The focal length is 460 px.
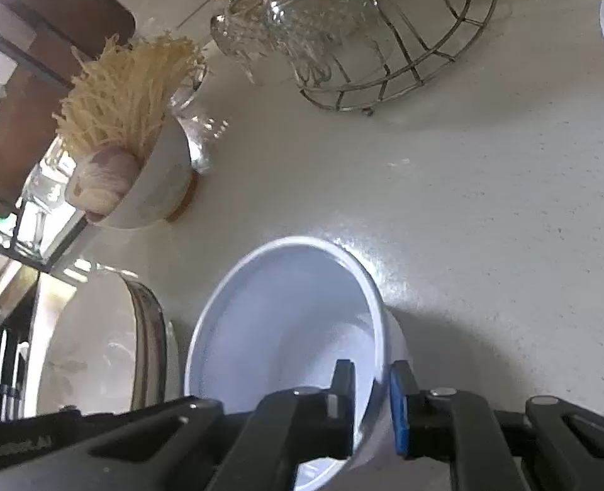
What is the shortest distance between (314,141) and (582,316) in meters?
0.21

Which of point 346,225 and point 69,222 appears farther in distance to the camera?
point 69,222

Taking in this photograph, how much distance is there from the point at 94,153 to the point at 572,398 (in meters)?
0.35

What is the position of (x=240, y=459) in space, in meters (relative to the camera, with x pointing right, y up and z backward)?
(-0.011, -0.034, -0.068)

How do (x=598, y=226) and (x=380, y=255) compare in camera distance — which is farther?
(x=380, y=255)

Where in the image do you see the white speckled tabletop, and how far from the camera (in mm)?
(580, 261), 167 mm

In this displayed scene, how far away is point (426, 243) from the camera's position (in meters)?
0.22

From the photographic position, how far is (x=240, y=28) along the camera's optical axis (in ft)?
0.92

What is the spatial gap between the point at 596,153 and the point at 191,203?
12.19 inches

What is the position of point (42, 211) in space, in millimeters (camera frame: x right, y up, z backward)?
(-412, 54, -648)

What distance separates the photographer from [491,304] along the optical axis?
7.35 inches

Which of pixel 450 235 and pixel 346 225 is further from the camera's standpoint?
pixel 346 225

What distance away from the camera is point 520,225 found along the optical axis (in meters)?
0.19

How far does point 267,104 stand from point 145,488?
35.2 centimetres

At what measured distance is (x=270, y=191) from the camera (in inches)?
12.62

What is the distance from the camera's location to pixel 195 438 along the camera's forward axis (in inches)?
2.99

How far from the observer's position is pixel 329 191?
11.10 inches

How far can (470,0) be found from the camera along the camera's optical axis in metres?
0.26
